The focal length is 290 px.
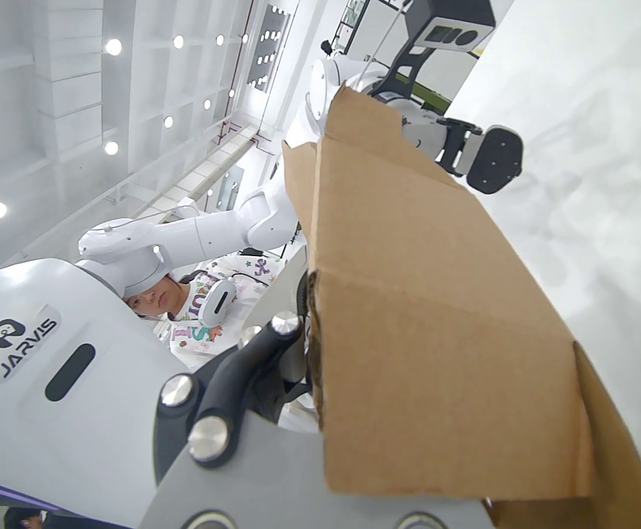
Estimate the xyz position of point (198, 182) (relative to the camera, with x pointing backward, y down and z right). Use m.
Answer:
(-5.848, -1.728, -2.567)

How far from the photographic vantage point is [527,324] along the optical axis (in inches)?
3.07

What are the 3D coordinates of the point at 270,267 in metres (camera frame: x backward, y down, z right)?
(-1.034, 0.005, -0.181)

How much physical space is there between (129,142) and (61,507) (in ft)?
18.751

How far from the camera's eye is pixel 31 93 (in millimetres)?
3307

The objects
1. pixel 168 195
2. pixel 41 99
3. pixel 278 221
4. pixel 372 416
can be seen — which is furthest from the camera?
pixel 168 195

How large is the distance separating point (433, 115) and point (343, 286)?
268 millimetres

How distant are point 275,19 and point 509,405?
6886mm

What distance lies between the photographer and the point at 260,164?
5803mm

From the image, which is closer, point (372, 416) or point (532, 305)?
point (372, 416)

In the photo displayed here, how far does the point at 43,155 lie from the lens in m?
3.790

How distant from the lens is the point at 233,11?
4732 millimetres

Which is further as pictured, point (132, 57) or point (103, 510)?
point (132, 57)

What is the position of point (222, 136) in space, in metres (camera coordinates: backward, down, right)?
(-6.215, -2.916, -2.235)

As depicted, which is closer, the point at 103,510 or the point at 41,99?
the point at 103,510

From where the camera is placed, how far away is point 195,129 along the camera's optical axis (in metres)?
5.837

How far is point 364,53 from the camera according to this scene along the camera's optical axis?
127.5cm

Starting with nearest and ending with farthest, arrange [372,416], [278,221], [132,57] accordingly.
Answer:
[372,416], [278,221], [132,57]

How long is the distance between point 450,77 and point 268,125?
5403 millimetres

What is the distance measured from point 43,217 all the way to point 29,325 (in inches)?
210.42

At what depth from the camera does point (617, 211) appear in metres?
0.187

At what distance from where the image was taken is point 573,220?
0.221 meters

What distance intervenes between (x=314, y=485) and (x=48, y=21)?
5085 millimetres
